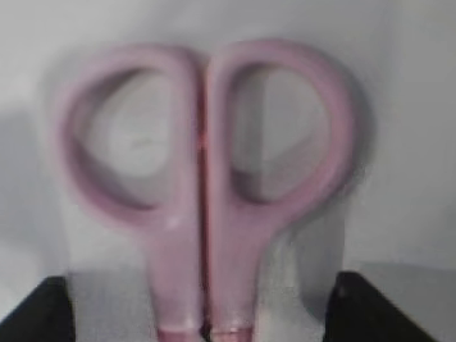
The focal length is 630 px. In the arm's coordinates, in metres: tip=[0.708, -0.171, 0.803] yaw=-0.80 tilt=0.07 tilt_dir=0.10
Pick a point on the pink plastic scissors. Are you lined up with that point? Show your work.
Pink plastic scissors: pixel (205, 197)
Going straight down, the gripper lands at: (197, 292)
Gap right in the picture ~ 0.001 m
Gap up in the picture ~ 0.018 m
Picture right, in the arm's axes = (cos(yaw), sin(yaw)) = (cos(-0.80), sin(-0.80)) = (0.697, -0.717)
Picture up, in the arm's axes = (-sin(yaw), cos(yaw)) = (0.717, 0.697)
Move = gap right * picture right + gap up * picture up = 0.001 * (0.697, -0.717) + 0.018 * (0.717, 0.697) = (0.014, 0.012) m
New position = tip + move = (0.708, -0.171) + (0.014, 0.012) = (0.722, -0.159) m
Length of the move = sqrt(0.014**2 + 0.012**2) = 0.018 m
Lined up (within 0.02 m)? 0.018 < 0.02, so yes
